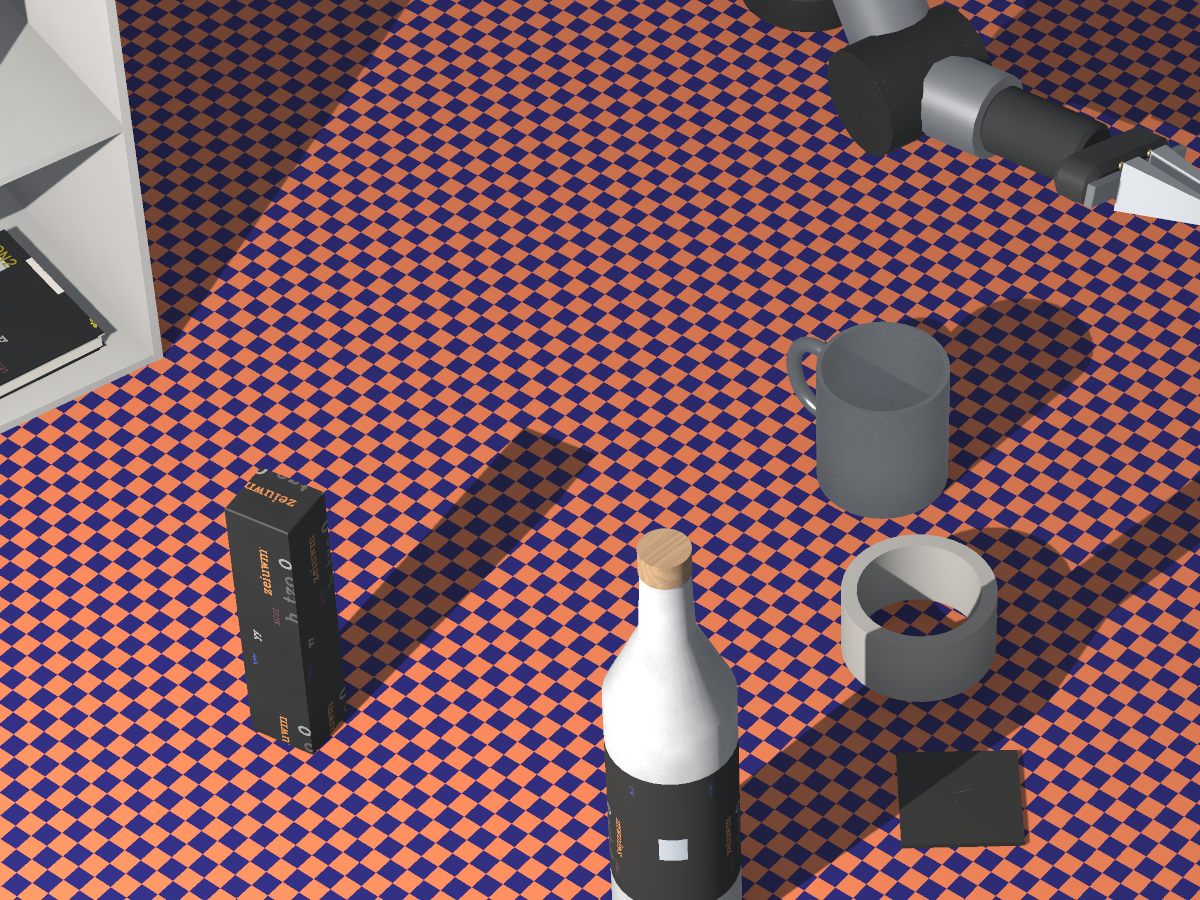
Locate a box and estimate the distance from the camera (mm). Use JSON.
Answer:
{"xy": [287, 609], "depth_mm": 2889}

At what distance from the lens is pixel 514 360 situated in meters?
3.213

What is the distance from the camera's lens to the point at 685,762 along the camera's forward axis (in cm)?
273.8

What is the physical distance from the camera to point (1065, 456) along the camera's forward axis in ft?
10.280

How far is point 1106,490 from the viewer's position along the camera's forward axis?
3111 millimetres

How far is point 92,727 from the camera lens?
2998 millimetres

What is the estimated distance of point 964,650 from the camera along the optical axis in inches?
116.82

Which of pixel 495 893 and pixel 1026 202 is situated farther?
pixel 1026 202

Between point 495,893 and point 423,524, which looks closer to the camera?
point 495,893

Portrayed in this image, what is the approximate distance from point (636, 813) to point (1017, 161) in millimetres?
600

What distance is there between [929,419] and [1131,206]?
196mm

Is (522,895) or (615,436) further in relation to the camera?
(615,436)

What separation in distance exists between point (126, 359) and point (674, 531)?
651mm

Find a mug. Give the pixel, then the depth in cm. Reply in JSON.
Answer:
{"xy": [878, 417], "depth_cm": 303.7}

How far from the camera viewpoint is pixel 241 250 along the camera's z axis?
3298mm

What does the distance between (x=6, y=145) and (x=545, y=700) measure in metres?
0.485

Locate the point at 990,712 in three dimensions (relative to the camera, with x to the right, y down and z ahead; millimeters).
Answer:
(236, 159, 2981)

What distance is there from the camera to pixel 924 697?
298.6 centimetres

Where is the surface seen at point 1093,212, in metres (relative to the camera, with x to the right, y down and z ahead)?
(0.330, -0.159, 3.295)
